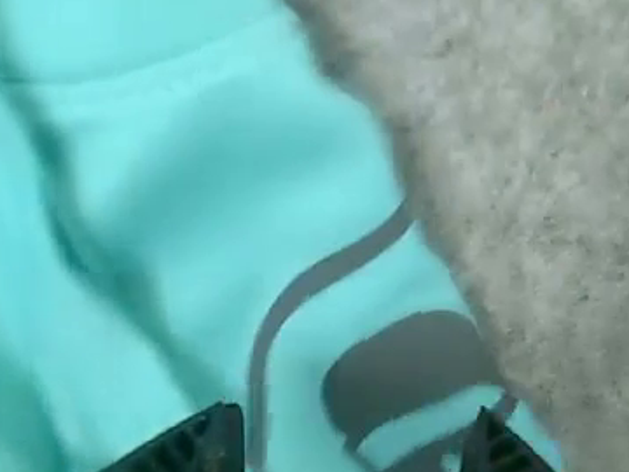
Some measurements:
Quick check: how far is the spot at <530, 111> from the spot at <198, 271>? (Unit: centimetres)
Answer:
7.4
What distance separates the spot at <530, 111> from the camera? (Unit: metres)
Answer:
0.163
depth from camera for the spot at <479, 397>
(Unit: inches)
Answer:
5.9
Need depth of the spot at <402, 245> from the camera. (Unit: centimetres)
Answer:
14.2
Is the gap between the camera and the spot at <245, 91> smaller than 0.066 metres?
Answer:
no
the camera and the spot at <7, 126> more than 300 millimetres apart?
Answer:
no
